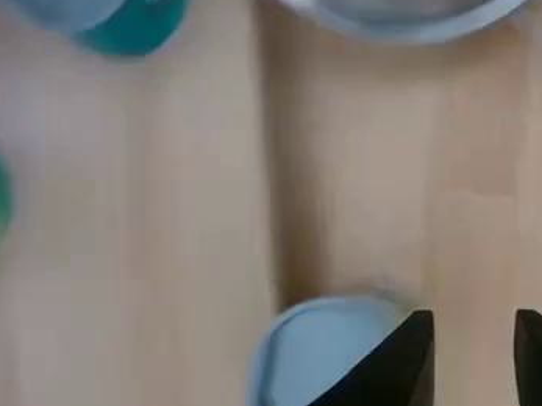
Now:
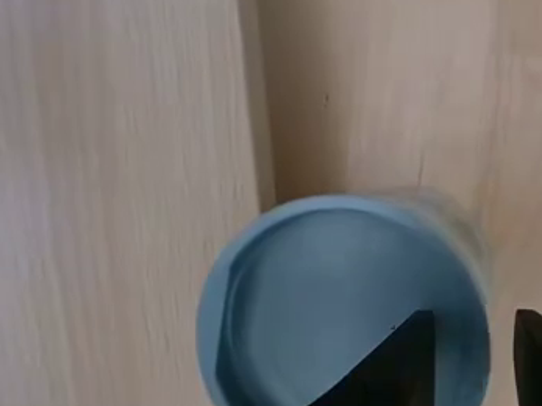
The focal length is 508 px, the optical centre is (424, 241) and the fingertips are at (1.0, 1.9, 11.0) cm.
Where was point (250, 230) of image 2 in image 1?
[275, 326]
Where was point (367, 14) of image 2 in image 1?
[344, 166]
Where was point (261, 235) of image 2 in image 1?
[282, 329]
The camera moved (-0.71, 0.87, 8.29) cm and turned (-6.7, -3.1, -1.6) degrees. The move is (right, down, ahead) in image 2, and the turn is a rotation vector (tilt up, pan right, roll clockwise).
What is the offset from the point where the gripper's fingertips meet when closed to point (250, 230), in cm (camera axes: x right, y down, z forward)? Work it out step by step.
In image 1: (275, 326)
Lens distortion: small
With the camera's turn undone = (275, 326) rotated by (6.7, 3.1, 1.6) degrees = (305, 261)
Shift in x = 305 - 250 = 55 px
Pixels from centre = 305 - 424 = -119 px
Depth = (focal length × move right - pixels from centre × move ahead) / shift = (508 × (-0.71) - (-119) × 8.29) / 55 = (-360.68 - (-986.51)) / 55 = 625.83 / 55 = 11.4 cm
Right of the camera = (x - centre x) × depth / focal length = (250 - 424) × 11.4 / 508 = -3.9 cm
Down from the camera = (y - centre y) × depth / focal length = (230 - 241) × 11.4 / 508 = -0.2 cm
From the fingertips = (right, down, depth) - fingertips = (-3.9, -0.2, 11.4) - (1.0, 1.9, 11.0) = (-4.9, -2.1, 0.4) cm
Between the fingers? no
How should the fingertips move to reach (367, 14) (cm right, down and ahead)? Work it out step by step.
In image 1: (344, 166)
Lens distortion: small
With the camera's turn undone = (344, 166) rotated by (6.7, 3.1, 1.6) degrees = (373, 103)
Shift in y = 103 - 14 = 89 px
Pixels from centre = 103 - 241 = -138 px
Depth = (focal length × move down - pixels from centre × move ahead) / shift = (508 × 0.87 - (-138) × 8.29) / 89 = (441.96 - (-1144.02)) / 89 = 1585.98 / 89 = 17.8 cm
Right of the camera = (x - centre x) × depth / focal length = (367 - 424) × 17.8 / 508 = -2.0 cm
Down from the camera = (y - centre y) × depth / focal length = (14 - 241) × 17.8 / 508 = -8.0 cm
From the fingertips = (right, down, depth) - fingertips = (-2.0, -8.0, 17.8) - (1.0, 1.9, 11.0) = (-3.0, -9.9, 6.8) cm
Between the fingers? no
